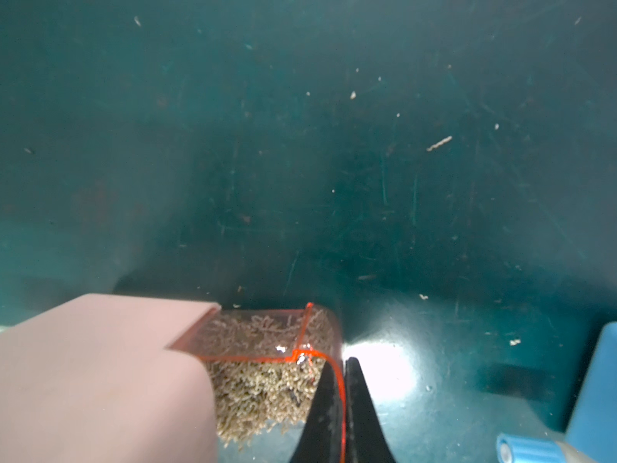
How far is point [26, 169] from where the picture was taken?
4.5 inches.
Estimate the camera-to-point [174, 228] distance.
4.3 inches.
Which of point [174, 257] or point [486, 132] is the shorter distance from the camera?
Point [486, 132].
